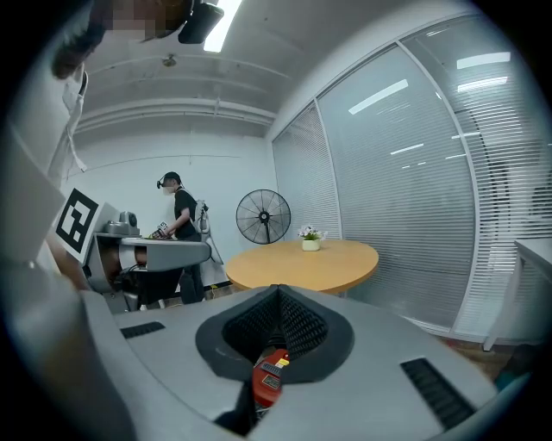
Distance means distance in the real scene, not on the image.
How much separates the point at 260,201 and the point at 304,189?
655 millimetres

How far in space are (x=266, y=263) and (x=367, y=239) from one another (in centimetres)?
86.9

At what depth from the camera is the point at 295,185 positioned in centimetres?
171.3

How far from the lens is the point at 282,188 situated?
1.983m

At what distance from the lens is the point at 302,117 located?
1398 millimetres

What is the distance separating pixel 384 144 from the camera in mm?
736

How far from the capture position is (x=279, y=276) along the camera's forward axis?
54.2 centimetres

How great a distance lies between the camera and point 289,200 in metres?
1.875

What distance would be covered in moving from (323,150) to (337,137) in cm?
21.1

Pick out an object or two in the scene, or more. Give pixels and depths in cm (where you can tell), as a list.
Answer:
- red vacuum cleaner (269, 375)
- round wooden table (302, 259): 73.2 cm
- person (182, 216)

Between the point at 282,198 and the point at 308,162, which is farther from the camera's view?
the point at 282,198

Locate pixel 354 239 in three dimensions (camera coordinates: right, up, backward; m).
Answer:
(0.698, -0.159, -1.083)

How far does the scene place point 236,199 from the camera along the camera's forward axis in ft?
6.549

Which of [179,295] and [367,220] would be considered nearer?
[367,220]

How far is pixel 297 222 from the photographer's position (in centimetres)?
175.8

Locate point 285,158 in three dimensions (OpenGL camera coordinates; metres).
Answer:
(0.098, 0.971, -1.831)

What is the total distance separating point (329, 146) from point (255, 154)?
56.42 inches

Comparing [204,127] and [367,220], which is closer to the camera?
[367,220]
